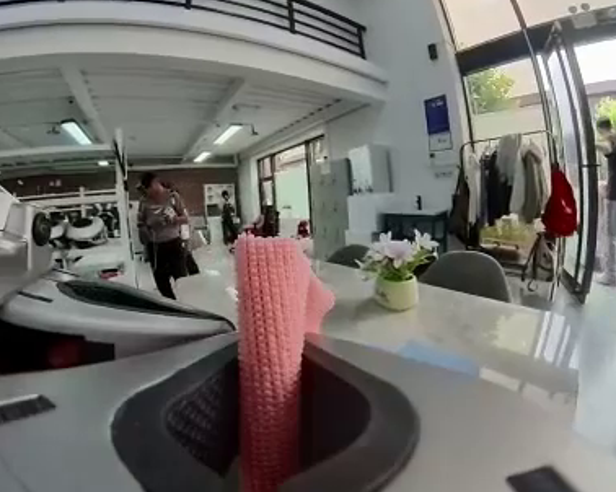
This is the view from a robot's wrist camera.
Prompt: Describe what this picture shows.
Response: A textured pink cloth stands upright in a dark-rimmed opening in front of a glossy white table with a potted flower, in a bright room with people and a clothes rack in the background.

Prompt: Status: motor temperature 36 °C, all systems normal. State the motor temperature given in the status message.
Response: The motor temperature is 36 °C.

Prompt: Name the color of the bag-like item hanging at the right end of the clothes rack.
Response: Red

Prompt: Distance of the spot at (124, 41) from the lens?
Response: 1.24 m

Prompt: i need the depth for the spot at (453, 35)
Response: 2.35 m

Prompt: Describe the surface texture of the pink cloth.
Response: Bumpy, in a grid-like pattern

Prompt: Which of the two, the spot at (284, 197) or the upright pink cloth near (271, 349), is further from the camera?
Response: the spot at (284, 197)

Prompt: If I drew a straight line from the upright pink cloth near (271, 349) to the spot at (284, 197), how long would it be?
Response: 5.44 m

